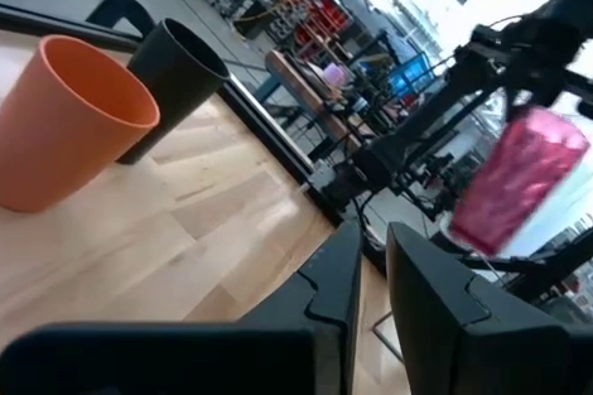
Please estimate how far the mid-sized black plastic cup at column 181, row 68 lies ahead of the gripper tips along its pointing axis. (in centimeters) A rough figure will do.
I'd say 26 centimeters.
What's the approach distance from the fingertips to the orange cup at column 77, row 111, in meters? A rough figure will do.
It's 0.13 meters.
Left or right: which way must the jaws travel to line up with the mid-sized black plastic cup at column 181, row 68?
Left, judging by the image.
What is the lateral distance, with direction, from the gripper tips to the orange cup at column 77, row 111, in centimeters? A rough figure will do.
Close to 16 centimeters to the left.
